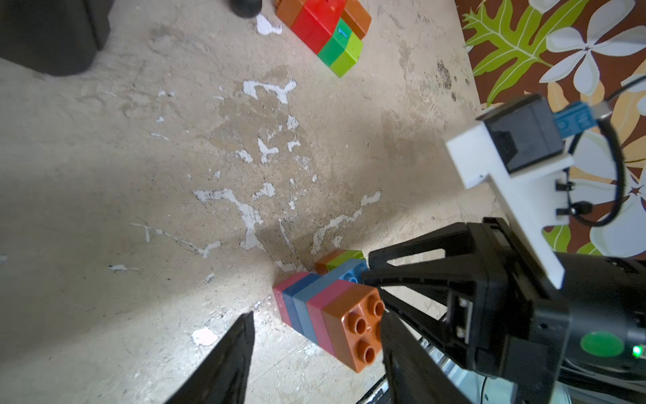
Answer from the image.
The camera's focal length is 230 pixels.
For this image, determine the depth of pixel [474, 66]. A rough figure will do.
606 mm
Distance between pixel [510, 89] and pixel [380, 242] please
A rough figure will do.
563 mm
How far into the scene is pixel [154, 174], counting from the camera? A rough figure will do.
164 mm
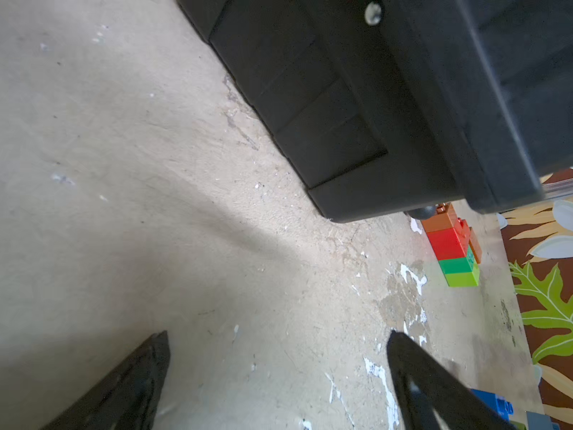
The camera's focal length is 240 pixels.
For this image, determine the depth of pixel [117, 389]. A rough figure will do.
67 mm
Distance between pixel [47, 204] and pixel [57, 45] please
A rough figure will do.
65 mm
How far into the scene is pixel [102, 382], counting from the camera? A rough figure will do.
68 mm
